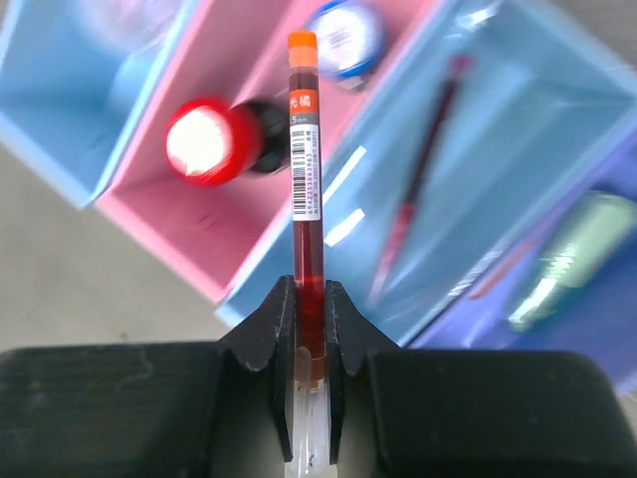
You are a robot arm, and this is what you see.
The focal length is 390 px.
Distance to the thin red pen located at (418, 179) exceeds distance to the orange-capped pen located at (304, 149) by how much (millimetres)? Return JSON. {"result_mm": 88}
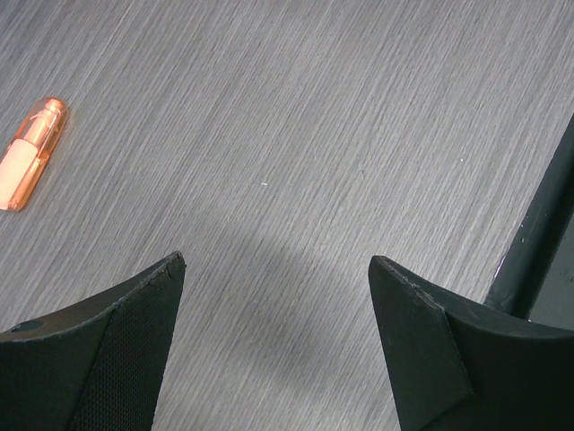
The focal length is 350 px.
Distance to the spot at (51, 84) exceeds distance to the spot at (58, 332) by how much (millimetres)? Return JSON. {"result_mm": 191}
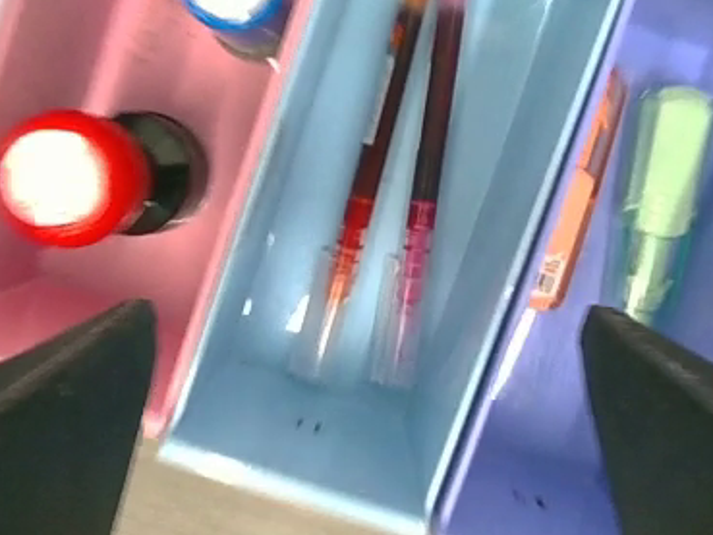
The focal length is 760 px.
Distance to the spot at (522, 443) exceeds distance to the spot at (267, 215) by how much (millimetres)? Return JSON. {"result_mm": 41}
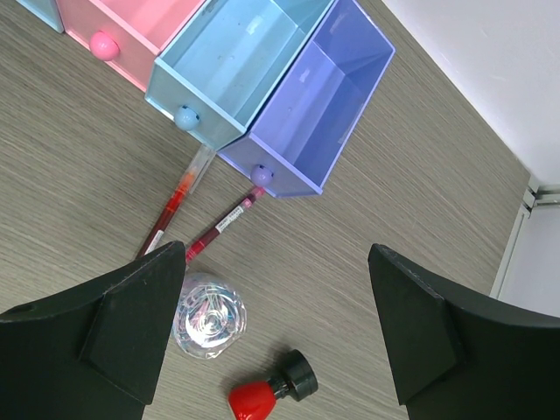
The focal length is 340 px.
Distance to the spot at (239, 151) exceeds distance to the spot at (380, 303) by how much (millimetres)? Return JSON. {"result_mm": 148}
